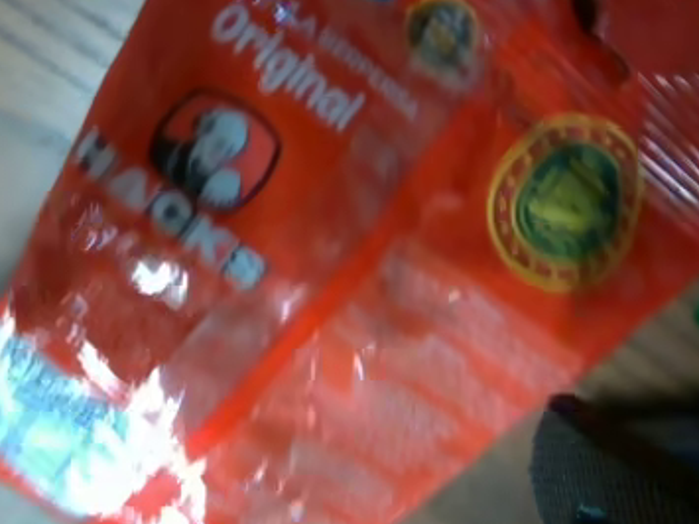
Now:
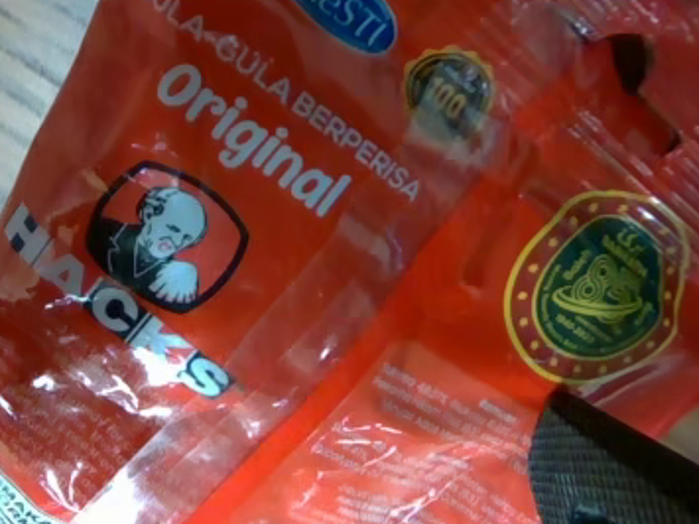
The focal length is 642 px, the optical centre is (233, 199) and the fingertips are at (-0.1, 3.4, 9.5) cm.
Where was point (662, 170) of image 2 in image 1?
[616, 99]
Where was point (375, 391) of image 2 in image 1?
[382, 279]
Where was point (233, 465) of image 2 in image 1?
[266, 345]
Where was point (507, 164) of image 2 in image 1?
[489, 90]
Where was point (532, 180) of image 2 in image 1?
[509, 104]
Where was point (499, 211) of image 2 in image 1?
[482, 129]
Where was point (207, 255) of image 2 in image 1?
[248, 163]
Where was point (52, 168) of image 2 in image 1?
[120, 96]
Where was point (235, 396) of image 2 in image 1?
[269, 283]
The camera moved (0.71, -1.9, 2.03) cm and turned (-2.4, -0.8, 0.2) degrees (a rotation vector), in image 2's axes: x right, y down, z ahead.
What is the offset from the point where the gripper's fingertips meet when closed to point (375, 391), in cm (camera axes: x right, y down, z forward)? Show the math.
Match in image 1: (382, 279)
Lens distortion: small
With the camera's turn undone = (382, 279) rotated by (2.4, 0.8, -0.2) degrees = (391, 252)
Disparity in y = 252 - 391 = -139 px
Pixels from centre = 252 - 199 = 53 px
Depth = (focal length * move down - pixels from centre * move ahead) / disparity = (642 * (-1.9) - 53 * 2.03) / (-139) = (-1219.8 - 107.59) / (-139) = -1327.39 / (-139) = 9.5 cm
Right of the camera = (x - centre x) * depth / focal length = (375 - 233) * 9.5 / 642 = 2.1 cm
Down from the camera = (y - centre y) * depth / focal length = (391 - 199) * 9.5 / 642 = 2.8 cm
Offset = (right, down, depth) - fingertips = (2.1, 2.8, 9.5) - (-0.1, 3.4, 9.5) = (2.2, -0.6, 0.0) cm
Would the fingertips close on that exact spot? maybe
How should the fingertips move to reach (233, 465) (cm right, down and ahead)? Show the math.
Match in image 1: (266, 345)
Lens distortion: small
With the camera's turn undone = (266, 345) rotated by (2.4, 0.8, -0.2) degrees = (275, 317)
Disparity in y = 317 - 465 = -148 px
Pixels from centre = 317 - 199 = 118 px
Depth = (focal length * move down - pixels from centre * move ahead) / disparity = (642 * (-1.9) - 118 * 2.03) / (-148) = (-1219.8 - 239.54) / (-148) = -1459.34 / (-148) = 9.9 cm
Right of the camera = (x - centre x) * depth / focal length = (233 - 233) * 9.9 / 642 = 0.0 cm
Down from the camera = (y - centre y) * depth / focal length = (465 - 199) * 9.9 / 642 = 4.1 cm
Offset = (right, down, depth) - fingertips = (0.0, 4.1, 9.9) - (-0.1, 3.4, 9.5) = (0.1, 0.7, 0.4) cm
Would the fingertips close on that exact spot? yes
